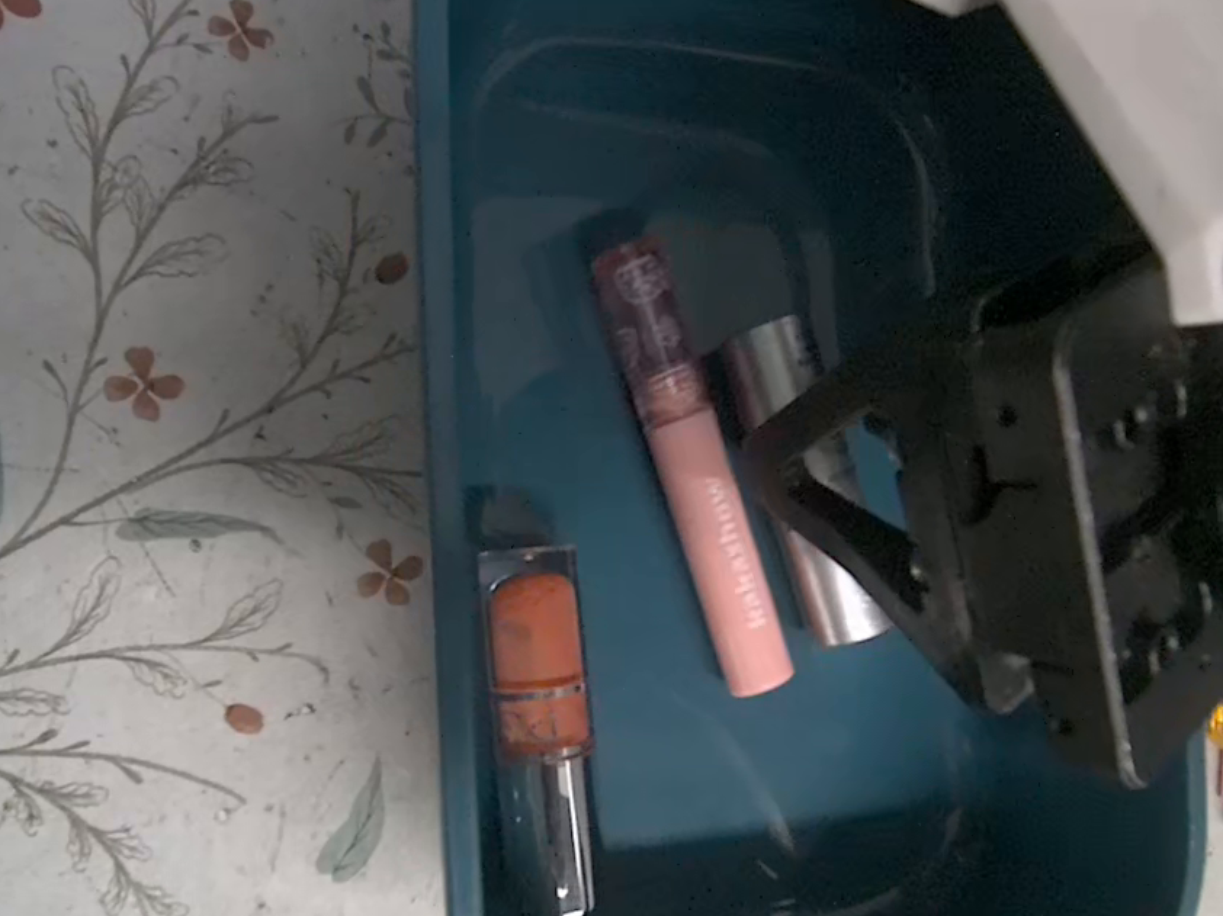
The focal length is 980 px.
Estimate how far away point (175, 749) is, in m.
0.205
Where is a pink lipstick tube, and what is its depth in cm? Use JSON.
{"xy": [639, 304], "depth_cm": 22.4}
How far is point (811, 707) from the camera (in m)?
0.251
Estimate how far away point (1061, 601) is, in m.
0.141
